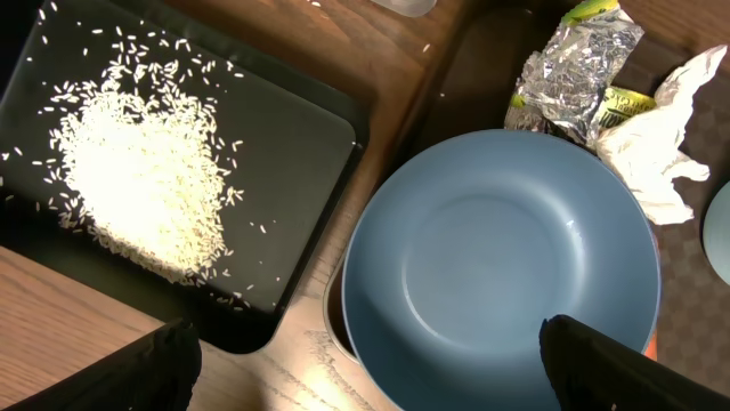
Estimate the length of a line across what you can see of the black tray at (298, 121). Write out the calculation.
Actual size ~ 19.8 cm
Edge pixels: (86, 283), (210, 30)
Size in pixels = sqrt((210 - 86)**2 + (283 - 30)**2) = 282 px
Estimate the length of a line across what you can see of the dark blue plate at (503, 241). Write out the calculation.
Actual size ~ 19.7 cm
Edge pixels: (345, 270), (658, 270)
Size in pixels = 658 - 345 = 313 px
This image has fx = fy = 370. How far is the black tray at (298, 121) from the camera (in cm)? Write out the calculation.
Distance = focal length * actual size / size in pixels = 370 * 19.8 / 282 = 26.0 cm
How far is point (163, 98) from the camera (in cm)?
26.9
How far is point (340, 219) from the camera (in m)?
0.279
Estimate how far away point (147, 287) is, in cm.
27.1
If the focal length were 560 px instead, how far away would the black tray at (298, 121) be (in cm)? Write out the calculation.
Distance = focal length * actual size / size in pixels = 560 * 19.8 / 282 = 39.3 cm
